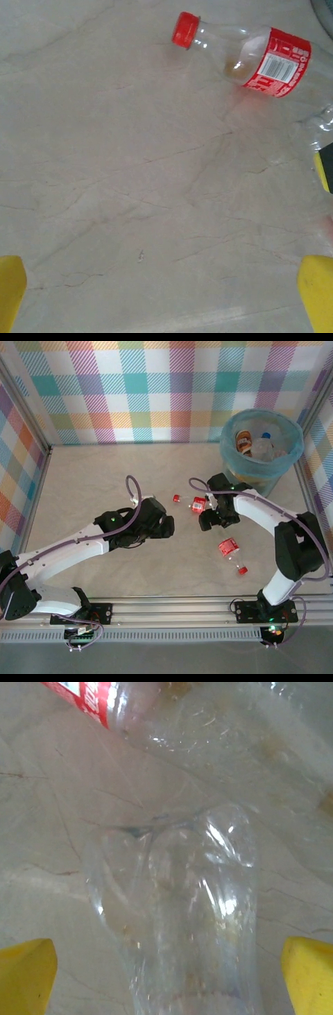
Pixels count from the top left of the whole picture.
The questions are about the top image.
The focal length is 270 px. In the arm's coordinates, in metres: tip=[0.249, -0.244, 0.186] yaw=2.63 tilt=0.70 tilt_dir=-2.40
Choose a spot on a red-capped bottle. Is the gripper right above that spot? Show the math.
Red-capped bottle: pixel (254, 56)
Where the gripper would land: (113, 240)
Gap right in the picture ≈ 0.122 m
Gap up in the picture ≈ 0.169 m
Picture right, in the arm's axes = (cos(yaw), sin(yaw)) = (cos(2.63), sin(2.63)) = (-0.872, 0.490)
Picture up, in the arm's axes = (-sin(yaw), cos(yaw)) = (-0.490, -0.872)
Move = gap right × picture right + gap up × picture up = 0.122 × (-0.872, 0.490) + 0.169 × (-0.490, -0.872) = (-0.189, -0.088) m
Goal = tip + move = (0.249, -0.244) + (-0.189, -0.088) = (0.060, -0.332) m
Distance to move = √((-0.189)² + (-0.088)²) = 0.208 m
Lined up (within 0.02 m)? 0.208 ≥ 0.02, so no
